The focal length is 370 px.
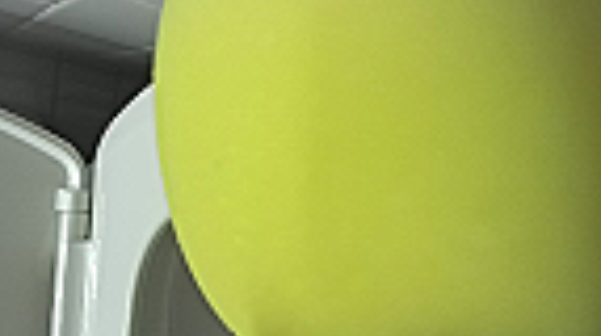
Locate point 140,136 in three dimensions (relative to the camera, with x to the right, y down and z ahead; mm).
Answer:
(-118, -23, 274)

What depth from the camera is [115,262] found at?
0.290 metres

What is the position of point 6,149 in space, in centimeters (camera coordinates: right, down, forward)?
(-24.1, -1.5, 30.3)

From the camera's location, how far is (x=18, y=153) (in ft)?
1.008

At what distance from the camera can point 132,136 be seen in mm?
282

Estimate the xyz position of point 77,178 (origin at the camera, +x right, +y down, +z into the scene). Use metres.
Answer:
(-0.195, 0.009, 0.323)

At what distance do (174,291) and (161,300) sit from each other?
0.014m

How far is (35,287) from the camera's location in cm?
30.8

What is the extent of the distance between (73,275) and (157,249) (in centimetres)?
9.4

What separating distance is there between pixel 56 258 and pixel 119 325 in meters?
0.089

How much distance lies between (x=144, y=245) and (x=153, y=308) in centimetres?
6.8

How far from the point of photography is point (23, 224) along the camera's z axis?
0.307 m

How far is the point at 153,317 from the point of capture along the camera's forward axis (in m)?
0.298

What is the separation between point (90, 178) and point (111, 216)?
54 mm

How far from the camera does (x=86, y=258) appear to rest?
30.9 centimetres

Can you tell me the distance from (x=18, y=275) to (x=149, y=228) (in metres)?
0.139

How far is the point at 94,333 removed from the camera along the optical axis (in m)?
0.297

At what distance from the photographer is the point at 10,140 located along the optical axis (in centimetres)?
30.4
